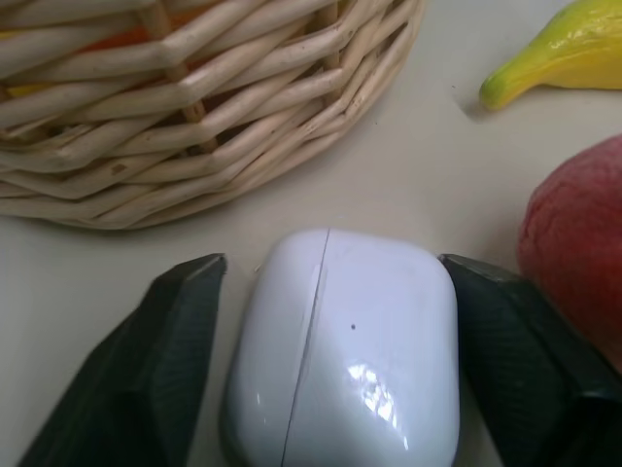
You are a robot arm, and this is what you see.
[request] Give me the direct distance from the small white case at (345, 349) to the peach at (577, 253). Tell me briefly.
[reply] Roughly 0.052 meters.
[request] the depth at the small white case at (345, 349)? Answer in a sentence.
[reply] The depth is 0.073 meters.
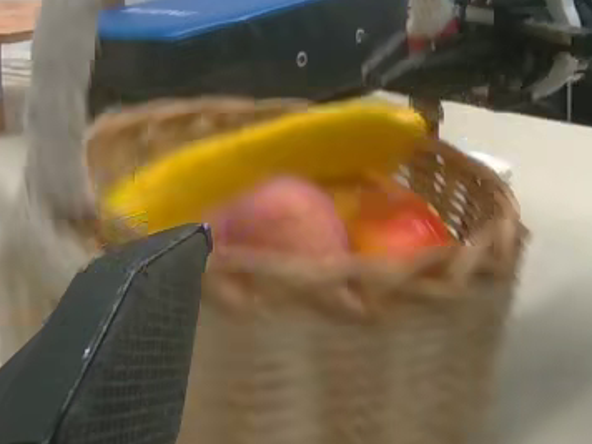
[request] Give me the direct distance from the basket at (330, 345) to pixel (421, 7). Tell me briefly.
[reply] Roughly 0.182 meters.
[request] the depth at pixel (393, 54)? Answer in a sentence.
[reply] The depth is 0.320 meters.
